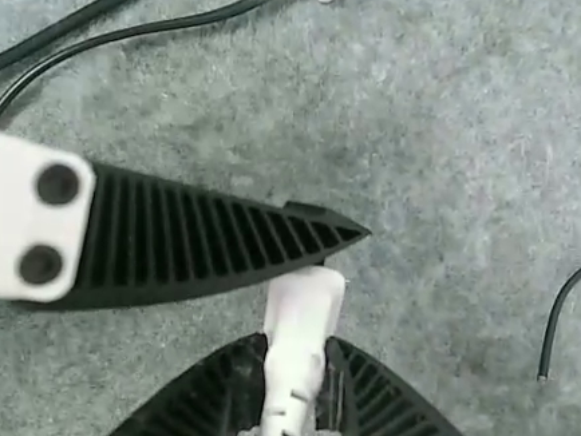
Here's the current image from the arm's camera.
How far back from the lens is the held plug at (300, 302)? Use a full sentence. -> The range from the camera to the held plug at (300, 302) is 4.9 inches.
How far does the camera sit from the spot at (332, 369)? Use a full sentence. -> The distance from the camera to the spot at (332, 369) is 4.7 inches.
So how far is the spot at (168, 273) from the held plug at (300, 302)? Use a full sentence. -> The direct distance between the spot at (168, 273) and the held plug at (300, 302) works out to 1.3 inches.
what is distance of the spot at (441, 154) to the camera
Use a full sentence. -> The range from the camera to the spot at (441, 154) is 9.7 inches.
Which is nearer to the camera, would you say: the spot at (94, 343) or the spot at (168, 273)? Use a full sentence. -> Between the spot at (94, 343) and the spot at (168, 273), the lens is nearest to the spot at (168, 273).
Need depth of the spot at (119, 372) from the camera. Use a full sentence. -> The range from the camera to the spot at (119, 372) is 8.9 inches.
